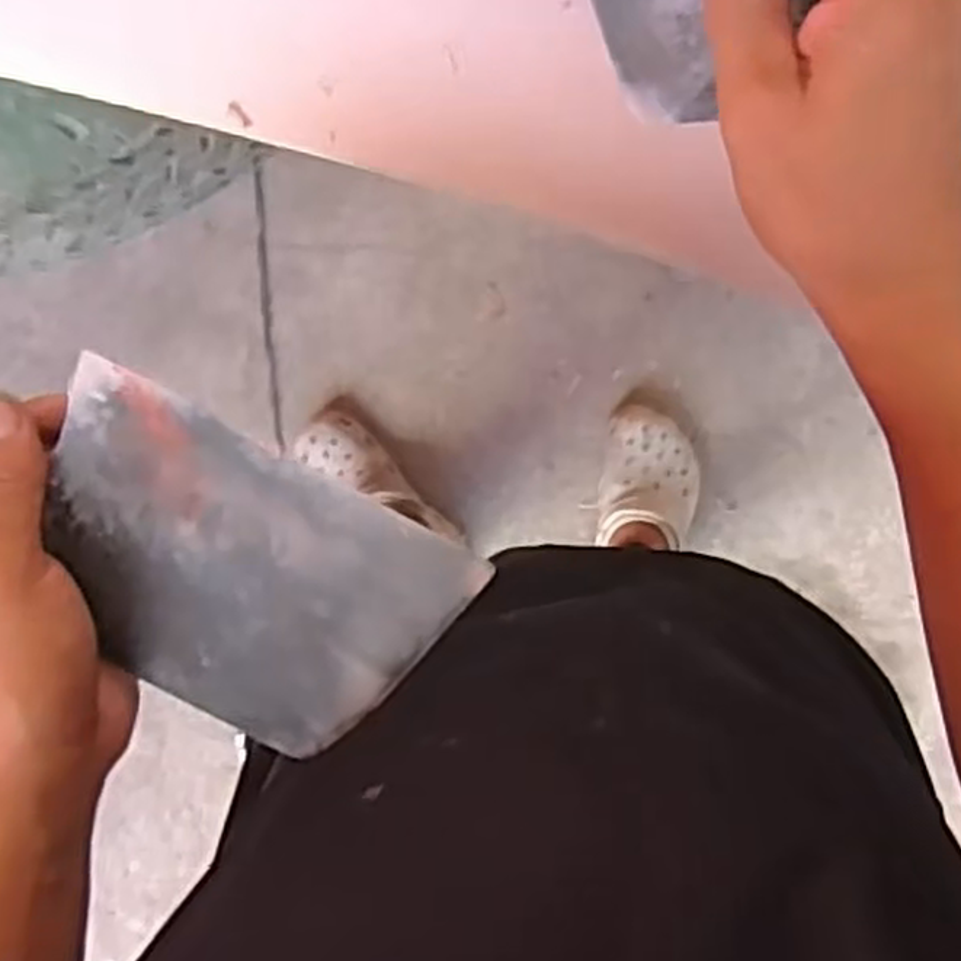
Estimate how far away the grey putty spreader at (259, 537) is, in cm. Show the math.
Edge pixels: (70, 378), (482, 591)
Physical size ≈ 15.3 cm
Apparent size = sqrt((482 - 70)^2 + (591 - 378)^2) = 464 px
Focal length ≈ 1080 px
Distance from the camera = focal length * physical size / apparent size = 1080 * 15.3 / 464 = 35.6 cm
